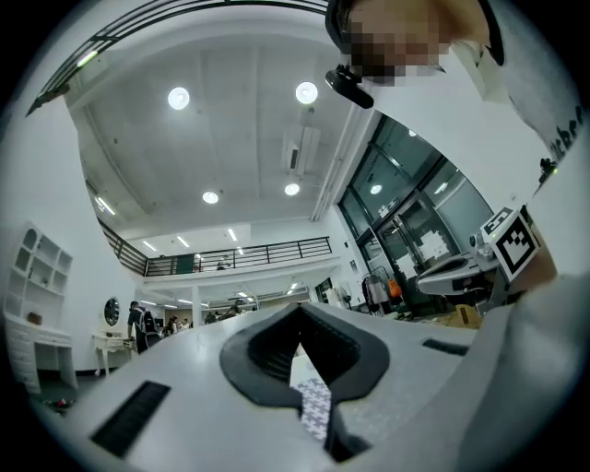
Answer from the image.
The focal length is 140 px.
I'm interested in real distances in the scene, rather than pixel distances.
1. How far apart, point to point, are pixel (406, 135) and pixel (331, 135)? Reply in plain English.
The estimated distance from pixel (331, 135) to pixel (406, 135) is 6.4 feet.
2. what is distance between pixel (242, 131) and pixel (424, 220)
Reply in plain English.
As the crow flies, pixel (242, 131) to pixel (424, 220) is 15.6 feet.
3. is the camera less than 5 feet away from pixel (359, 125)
nope
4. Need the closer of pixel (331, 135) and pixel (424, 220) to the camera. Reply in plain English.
Of pixel (331, 135) and pixel (424, 220), nearest the camera position is pixel (424, 220).
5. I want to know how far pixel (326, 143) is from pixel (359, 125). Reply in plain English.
Measured point to point, pixel (326, 143) and pixel (359, 125) are 3.4 feet apart.
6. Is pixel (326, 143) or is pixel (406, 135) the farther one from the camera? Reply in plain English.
Depth comparison of pixel (326, 143) and pixel (406, 135): the farther is pixel (326, 143).
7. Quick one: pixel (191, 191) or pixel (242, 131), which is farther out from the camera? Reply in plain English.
Between pixel (242, 131) and pixel (191, 191), the object deeper in the scene is pixel (191, 191).
